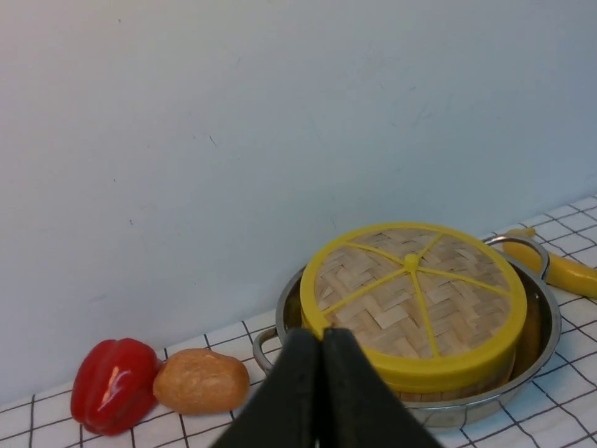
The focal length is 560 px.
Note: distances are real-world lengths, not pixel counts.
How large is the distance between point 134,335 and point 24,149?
23.7 centimetres

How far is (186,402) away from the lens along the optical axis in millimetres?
533

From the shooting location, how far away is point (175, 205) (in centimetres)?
59.9

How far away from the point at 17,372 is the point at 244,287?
0.844ft

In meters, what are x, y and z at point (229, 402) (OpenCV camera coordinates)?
(-0.066, 0.171, 0.538)

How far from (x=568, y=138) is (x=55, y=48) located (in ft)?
2.158

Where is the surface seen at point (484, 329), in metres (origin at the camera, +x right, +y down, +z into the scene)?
(0.160, 0.091, 0.481)

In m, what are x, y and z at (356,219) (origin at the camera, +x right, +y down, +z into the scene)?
(0.073, -0.006, 0.700)

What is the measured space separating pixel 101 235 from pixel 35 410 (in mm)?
197

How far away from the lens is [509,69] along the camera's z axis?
0.701 meters

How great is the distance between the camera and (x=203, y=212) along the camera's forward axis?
615 mm

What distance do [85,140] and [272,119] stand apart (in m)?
0.188

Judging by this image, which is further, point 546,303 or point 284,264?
point 284,264

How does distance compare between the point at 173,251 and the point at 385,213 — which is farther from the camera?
the point at 385,213

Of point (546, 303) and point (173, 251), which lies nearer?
point (546, 303)

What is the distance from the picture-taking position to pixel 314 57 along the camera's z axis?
595 mm

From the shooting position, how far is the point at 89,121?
0.532 m

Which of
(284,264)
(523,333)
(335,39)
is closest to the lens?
(523,333)

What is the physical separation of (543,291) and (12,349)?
545mm

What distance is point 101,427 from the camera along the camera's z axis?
531 mm

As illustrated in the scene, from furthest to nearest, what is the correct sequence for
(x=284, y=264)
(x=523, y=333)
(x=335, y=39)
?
(x=284, y=264)
(x=335, y=39)
(x=523, y=333)

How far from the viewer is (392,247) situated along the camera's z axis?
0.560 meters

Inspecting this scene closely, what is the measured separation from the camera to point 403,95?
65.6 centimetres
